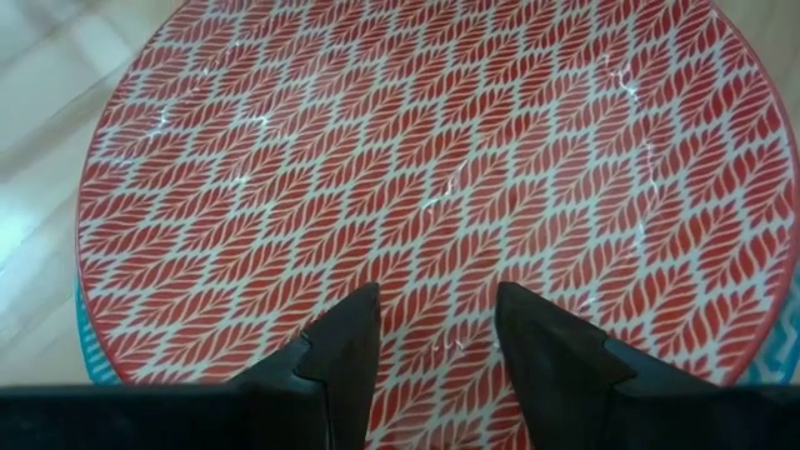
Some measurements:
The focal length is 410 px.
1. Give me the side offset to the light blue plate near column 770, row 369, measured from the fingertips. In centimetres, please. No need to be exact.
Just about 9 centimetres to the right.
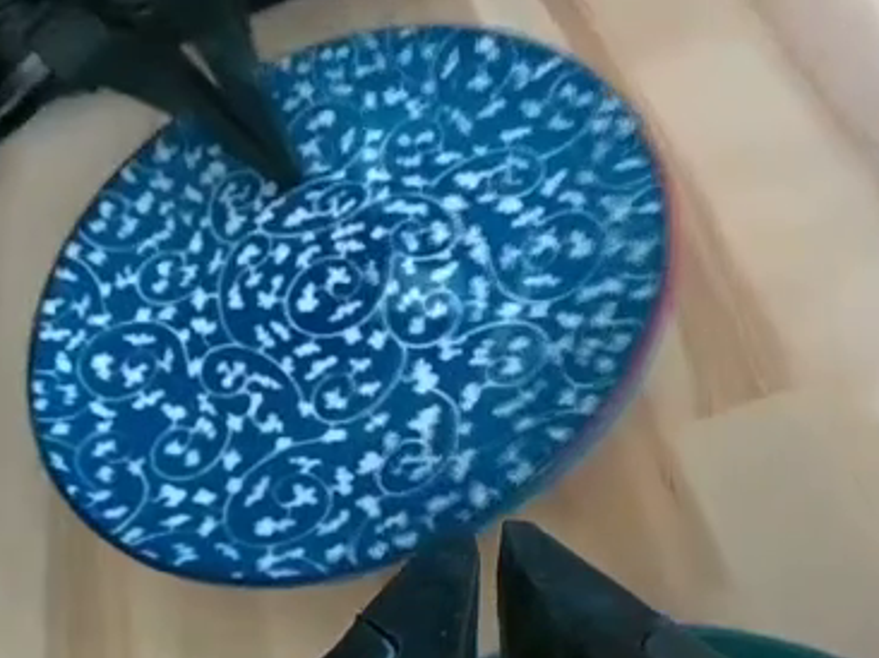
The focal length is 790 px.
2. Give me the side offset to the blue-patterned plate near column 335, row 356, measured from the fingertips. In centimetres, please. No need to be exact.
Just about 4 centimetres to the left.
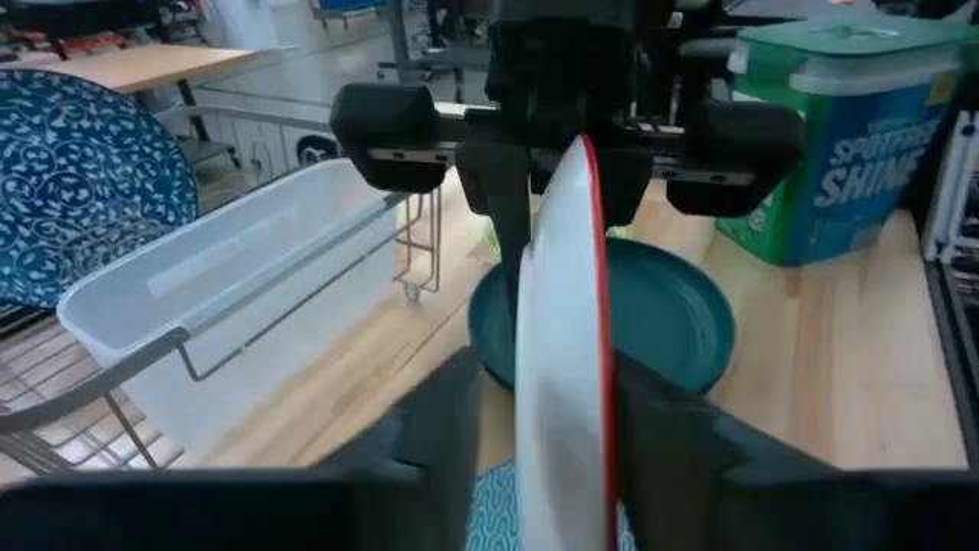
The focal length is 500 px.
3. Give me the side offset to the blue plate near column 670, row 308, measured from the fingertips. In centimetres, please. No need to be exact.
Just about 13 centimetres to the right.
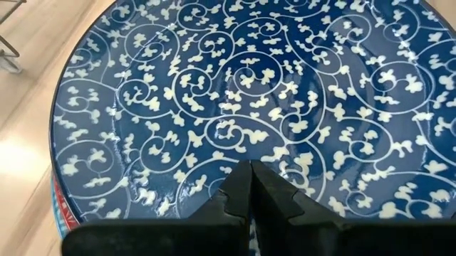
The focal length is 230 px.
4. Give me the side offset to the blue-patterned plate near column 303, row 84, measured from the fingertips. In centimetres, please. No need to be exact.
Just about 3 centimetres to the right.
